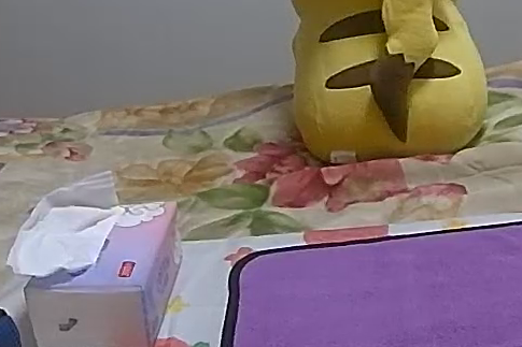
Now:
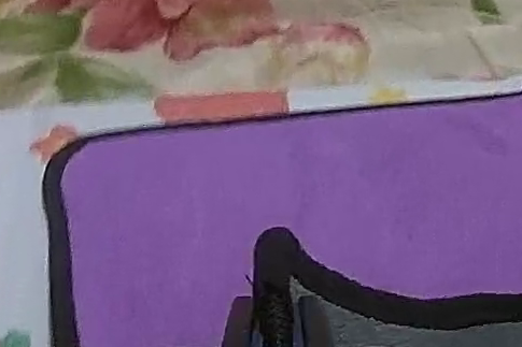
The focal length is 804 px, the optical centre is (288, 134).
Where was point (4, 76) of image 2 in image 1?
[216, 223]
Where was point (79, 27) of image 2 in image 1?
[268, 192]
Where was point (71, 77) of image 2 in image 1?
[259, 223]
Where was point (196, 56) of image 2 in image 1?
[344, 208]
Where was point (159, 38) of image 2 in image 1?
[323, 198]
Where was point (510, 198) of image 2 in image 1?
[508, 279]
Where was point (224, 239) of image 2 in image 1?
[325, 301]
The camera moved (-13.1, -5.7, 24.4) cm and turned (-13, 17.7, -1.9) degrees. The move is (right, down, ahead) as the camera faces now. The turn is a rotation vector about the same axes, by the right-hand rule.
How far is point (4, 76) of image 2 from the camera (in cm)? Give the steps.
In image 1: (216, 223)
Lens distortion: too large to triangulate
Depth ~ 50.3 cm
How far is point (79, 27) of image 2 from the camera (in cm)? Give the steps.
In image 1: (268, 192)
Lens distortion: too large to triangulate
Depth ~ 55.8 cm
